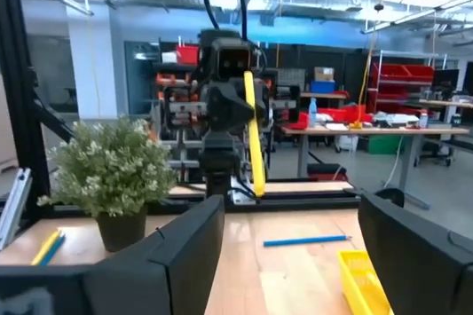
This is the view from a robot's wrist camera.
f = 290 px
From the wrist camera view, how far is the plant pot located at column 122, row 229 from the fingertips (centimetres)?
43.5 centimetres
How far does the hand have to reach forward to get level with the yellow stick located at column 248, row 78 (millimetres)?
268 millimetres
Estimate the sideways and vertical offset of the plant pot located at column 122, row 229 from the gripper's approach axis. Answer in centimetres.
23.8 centimetres left, 21.7 centimetres down
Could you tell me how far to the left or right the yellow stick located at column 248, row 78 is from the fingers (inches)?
1.1 inches left
